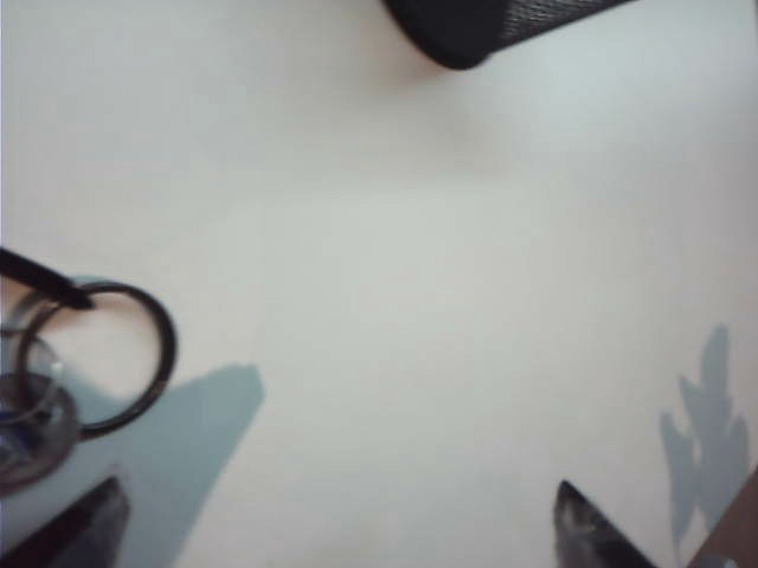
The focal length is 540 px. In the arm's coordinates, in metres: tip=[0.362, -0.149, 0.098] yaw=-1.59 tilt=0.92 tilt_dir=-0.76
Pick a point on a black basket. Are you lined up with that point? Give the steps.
Black basket: at (456, 32)
Spot straight below the gripper: (190, 446)
Error right in the picture ≈ 0.089 m
Error up in the picture ≈ 0.150 m
Picture right, in the arm's axes = (cos(yaw), sin(yaw)) = (cos(-1.59), sin(-1.59)) = (-0.019, -1.000)
Picture up, in the arm's axes = (-sin(yaw), cos(yaw)) = (1.000, -0.019)
Move = error right · picture right + error up · picture up = 0.089 · (-0.019, -1.000) + 0.150 · (1.000, -0.019) = (0.148, -0.092) m
New position = tip + move = (0.362, -0.149) + (0.148, -0.092) = (0.510, -0.241) m
Distance to move = √(0.148² + (-0.092)²) = 0.174 m
Lined up (within 0.02 m)? 0.174 ≥ 0.02, so no
